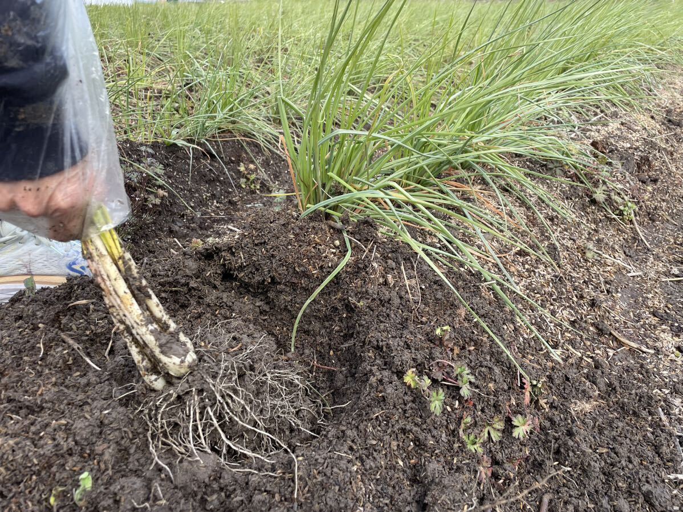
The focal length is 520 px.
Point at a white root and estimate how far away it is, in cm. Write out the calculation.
Pixel: (235, 409)
Opposite edges: (138, 410), (321, 409)
Apparent span = √((321 − 138)² + (410 − 409)²) = 183 px
Physical span ≈ 17.6 cm
Distance from the camera = focal length × physical span ÷ apparent span = 520 × 17.6 ÷ 183 = 50.0 cm
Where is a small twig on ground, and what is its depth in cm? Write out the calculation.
Pixel: (630, 342)
Opposite edges: (609, 331), (654, 353)
Apparent span = √((654 − 609)² + (353 − 331)²) = 50 px
Physical span ≈ 6.3 cm
Distance from the camera = focal length × physical span ÷ apparent span = 520 × 6.3 ÷ 50 = 65.5 cm
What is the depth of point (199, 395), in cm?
49.0
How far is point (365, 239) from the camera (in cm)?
65.9
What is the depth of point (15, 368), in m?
0.52
